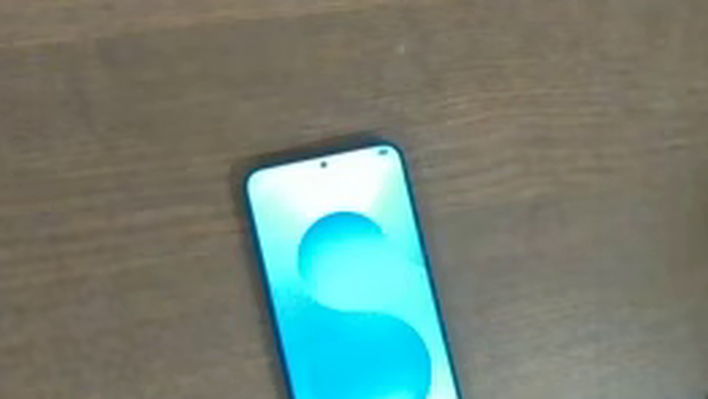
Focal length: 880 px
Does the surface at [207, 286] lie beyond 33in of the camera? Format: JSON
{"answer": false}
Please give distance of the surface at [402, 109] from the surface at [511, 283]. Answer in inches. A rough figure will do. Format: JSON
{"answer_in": 4}
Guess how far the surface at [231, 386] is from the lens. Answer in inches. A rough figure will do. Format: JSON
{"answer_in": 16}
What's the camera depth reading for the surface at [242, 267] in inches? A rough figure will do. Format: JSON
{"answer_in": 16}
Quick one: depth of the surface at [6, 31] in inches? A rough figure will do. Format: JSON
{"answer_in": 16}
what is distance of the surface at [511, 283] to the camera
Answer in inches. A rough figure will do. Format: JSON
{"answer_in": 17}
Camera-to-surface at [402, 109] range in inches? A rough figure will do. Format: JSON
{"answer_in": 17}
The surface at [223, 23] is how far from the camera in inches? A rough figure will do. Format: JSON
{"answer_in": 17}
